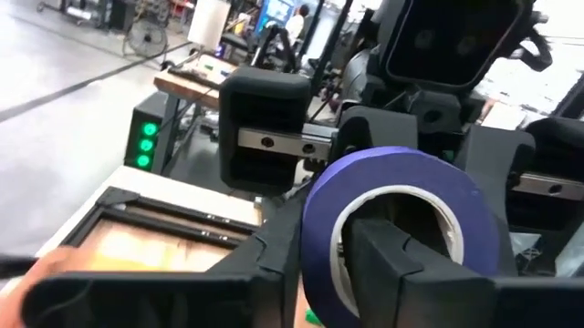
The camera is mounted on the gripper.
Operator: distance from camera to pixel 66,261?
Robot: It's roughly 39.4 centimeters from the lens.
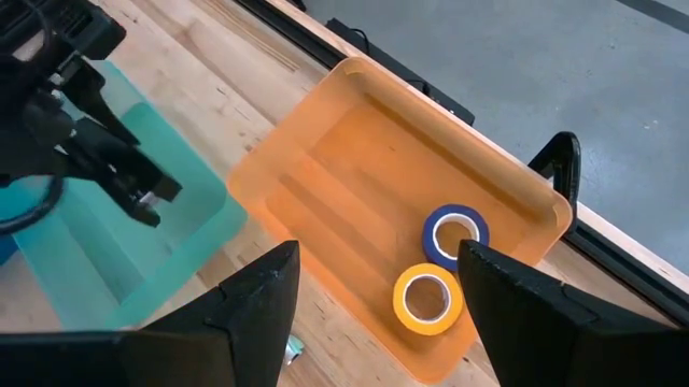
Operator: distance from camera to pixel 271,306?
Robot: It's roughly 7.8 centimeters from the lens.
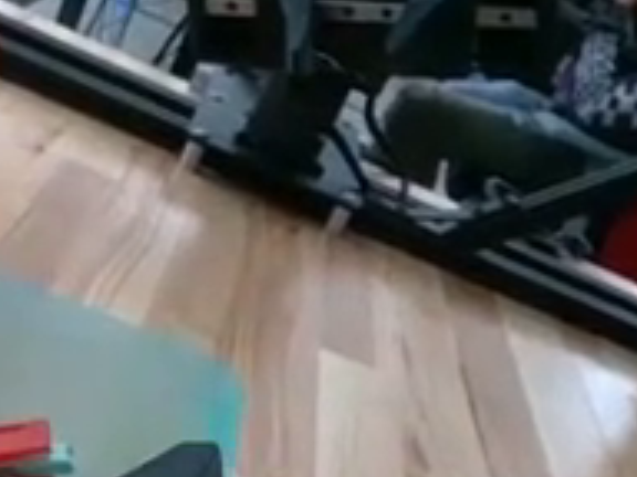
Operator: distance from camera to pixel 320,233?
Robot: It's roughly 73.5 centimeters from the lens.
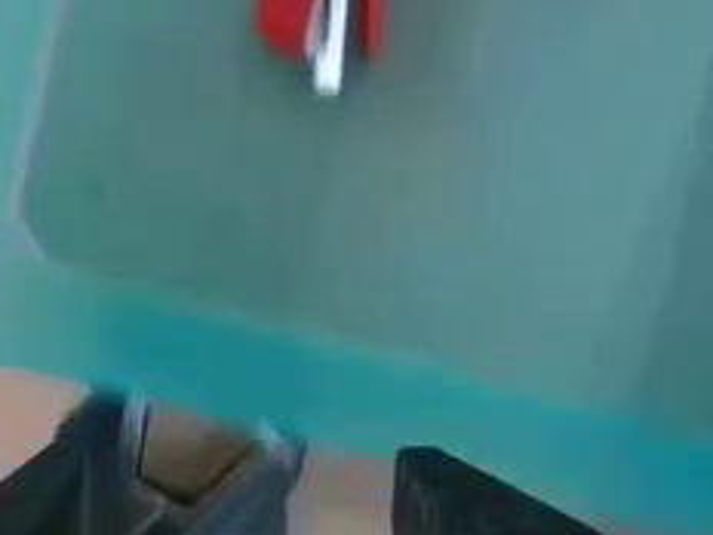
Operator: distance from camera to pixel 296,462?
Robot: It's roughly 21.5 centimeters from the lens.
